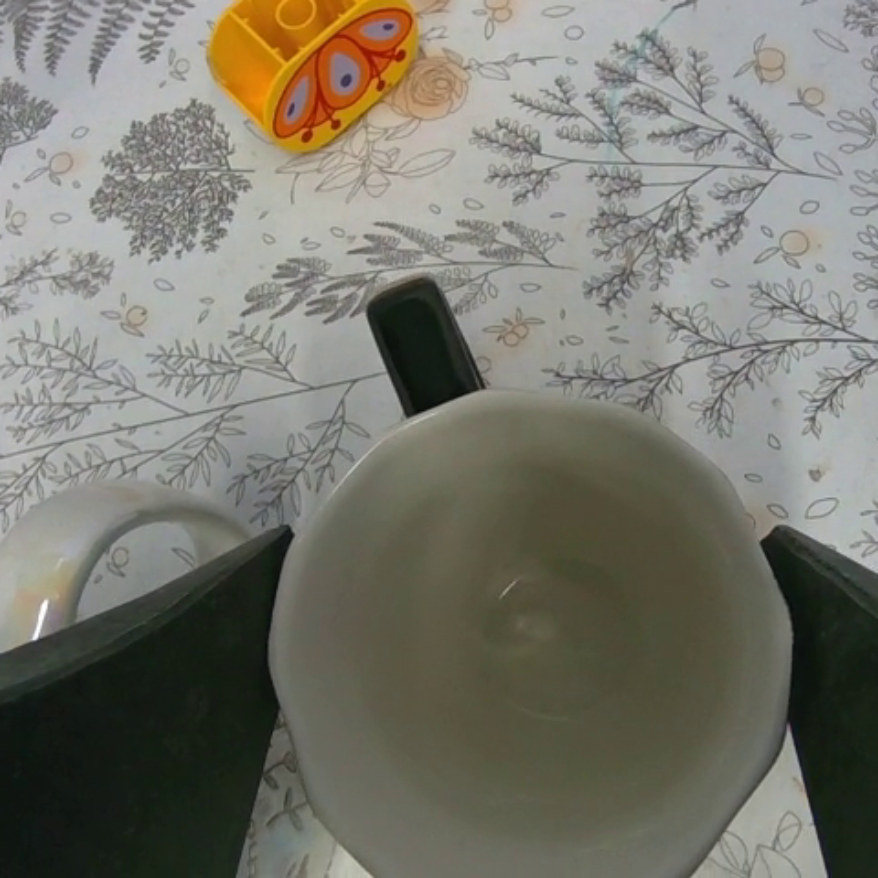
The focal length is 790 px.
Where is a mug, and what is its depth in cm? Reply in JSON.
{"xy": [533, 635], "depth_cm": 14.3}
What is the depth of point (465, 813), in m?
0.115
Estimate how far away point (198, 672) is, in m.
0.104
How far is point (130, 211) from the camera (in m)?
0.282
